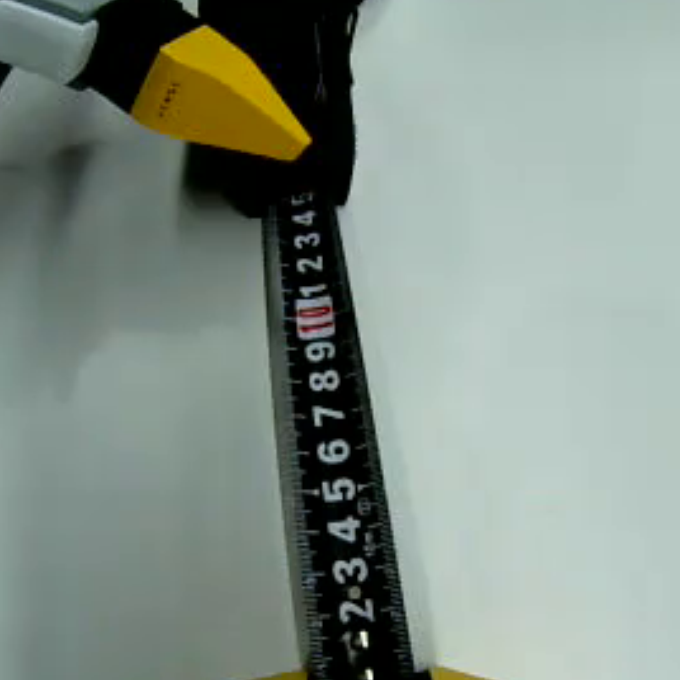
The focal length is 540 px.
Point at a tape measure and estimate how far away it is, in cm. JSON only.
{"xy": [338, 513], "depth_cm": 12.2}
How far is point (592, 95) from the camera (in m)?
0.200
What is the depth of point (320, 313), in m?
0.147
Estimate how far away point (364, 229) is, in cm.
17.4
